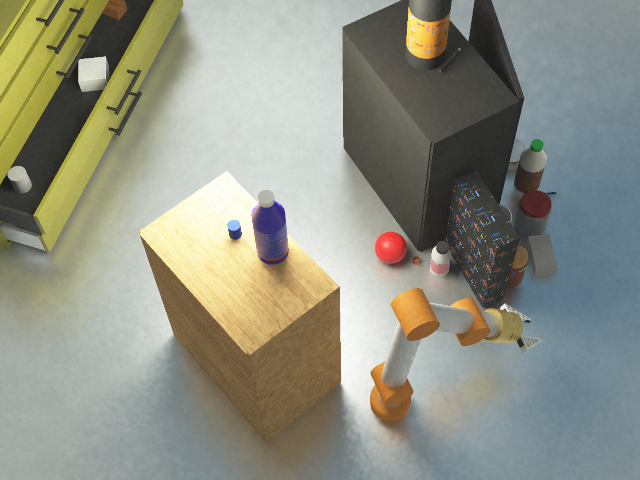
Operator: I need to know if the box at x=480, y=238 is closer than 15 feet to the camera.
Robot: yes
Operator: I'm checking: the bottle at x=530, y=168 further than 4 feet from the camera?
Robot: yes
Operator: What is the range offset of the jar at x=533, y=213 behind point x=226, y=255? Tell me briefly.
Robot: Roughly 1.5 feet.
Operator: distance from camera to the block at x=541, y=255? Tell me briefly.
Robot: Roughly 8.3 feet.
Operator: Out of point x=333, y=48 and point x=356, y=313, which is closer in? Answer in a sentence.
Robot: Point x=356, y=313 is nearer.
Operator: How far is the box at x=480, y=238 to the block at x=541, y=255? Tell me briefly.
Robot: Roughly 0.9 feet in a straight line.
